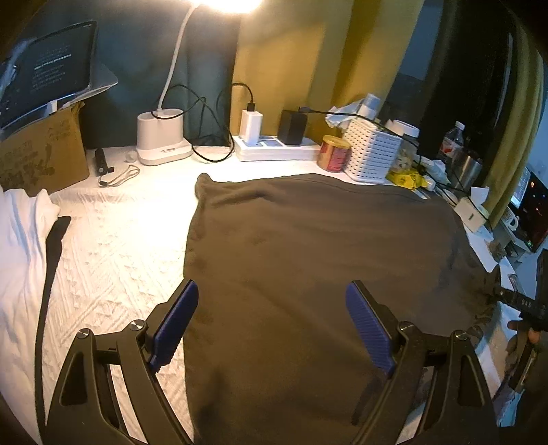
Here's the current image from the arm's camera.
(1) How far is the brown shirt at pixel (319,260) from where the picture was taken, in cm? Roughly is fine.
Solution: 21 centimeters or so.
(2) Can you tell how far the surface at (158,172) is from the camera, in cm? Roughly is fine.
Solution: 29 centimeters.
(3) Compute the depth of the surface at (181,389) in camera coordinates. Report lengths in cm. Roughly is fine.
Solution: Around 11 centimeters.
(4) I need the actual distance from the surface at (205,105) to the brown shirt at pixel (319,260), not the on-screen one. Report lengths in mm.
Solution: Just about 342 millimeters.
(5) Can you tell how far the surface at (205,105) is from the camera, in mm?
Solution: Around 339 millimeters.
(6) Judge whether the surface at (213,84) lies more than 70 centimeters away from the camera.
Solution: No.
